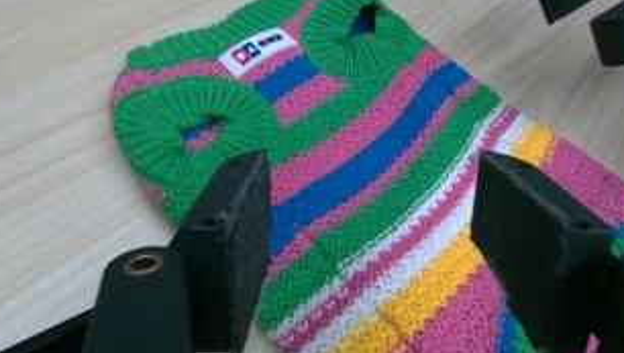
In the comparison between the spot at <70, 60> and the spot at <306, 249>, the closer to the camera is the spot at <306, 249>.
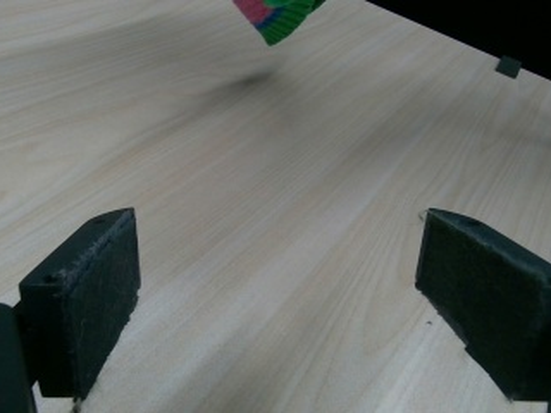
In the comparison between the spot at <243, 24> and the cloth @ <278, 16>, the closer to the camera is the cloth @ <278, 16>.
